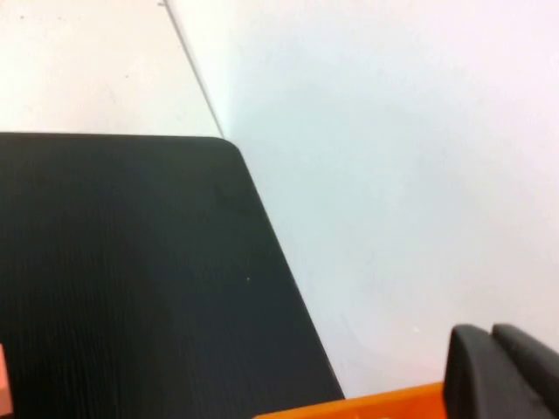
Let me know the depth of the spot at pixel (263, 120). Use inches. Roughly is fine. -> 23
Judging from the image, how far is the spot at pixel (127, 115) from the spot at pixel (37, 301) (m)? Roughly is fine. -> 0.28
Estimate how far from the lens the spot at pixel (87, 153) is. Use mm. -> 578
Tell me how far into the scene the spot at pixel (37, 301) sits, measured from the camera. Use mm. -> 436
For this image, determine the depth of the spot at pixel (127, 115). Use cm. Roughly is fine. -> 64
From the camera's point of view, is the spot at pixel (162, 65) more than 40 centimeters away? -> yep
